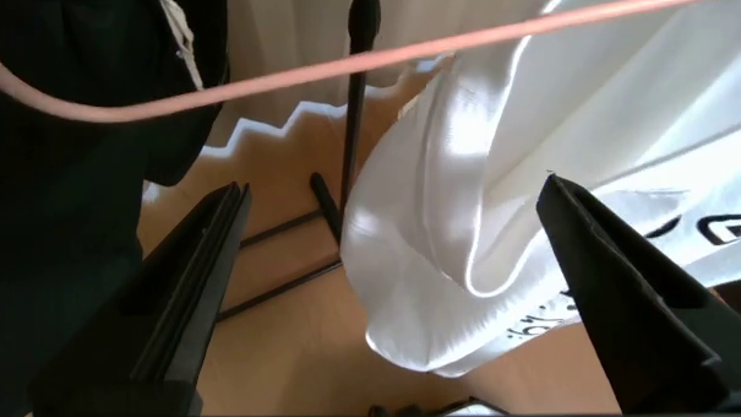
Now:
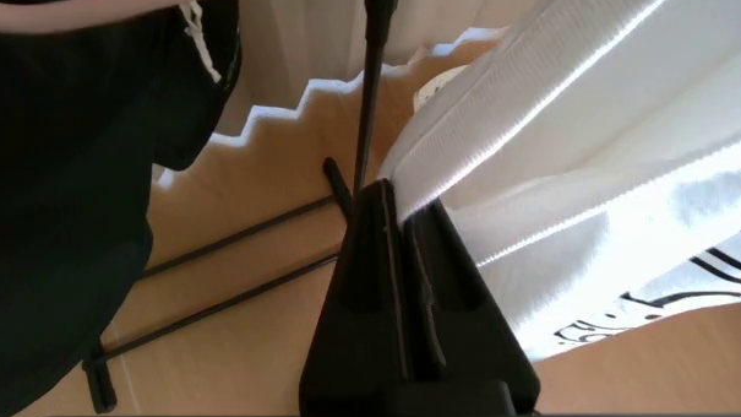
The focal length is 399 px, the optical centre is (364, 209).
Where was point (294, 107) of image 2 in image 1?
[281, 125]
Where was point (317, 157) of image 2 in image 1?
[304, 173]
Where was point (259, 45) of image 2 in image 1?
[246, 64]
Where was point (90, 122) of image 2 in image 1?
[85, 141]
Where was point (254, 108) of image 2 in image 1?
[240, 121]
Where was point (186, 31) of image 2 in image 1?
[178, 54]
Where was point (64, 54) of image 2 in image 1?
[64, 79]
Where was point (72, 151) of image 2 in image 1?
[68, 169]
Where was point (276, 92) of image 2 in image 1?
[263, 111]
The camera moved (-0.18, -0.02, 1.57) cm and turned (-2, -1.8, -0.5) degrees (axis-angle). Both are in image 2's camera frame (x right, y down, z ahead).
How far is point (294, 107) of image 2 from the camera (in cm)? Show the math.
Same point in image 1: (281, 125)
Lens distortion: small
With the camera's turn undone = (281, 125) rotated by (2, 1.8, 0.5) degrees = (294, 110)
Shift in y = 110 − 107 = 3 px, too small to triangulate
Estimated depth ≈ 124.4 cm
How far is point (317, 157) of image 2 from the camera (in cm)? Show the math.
Same point in image 1: (304, 173)
Lens distortion: small
With the camera's turn undone = (304, 173) rotated by (2, 1.8, 0.5) degrees = (317, 159)
Shift in y = 159 − 157 = 2 px, too small to triangulate
Estimated depth ≈ 120.2 cm
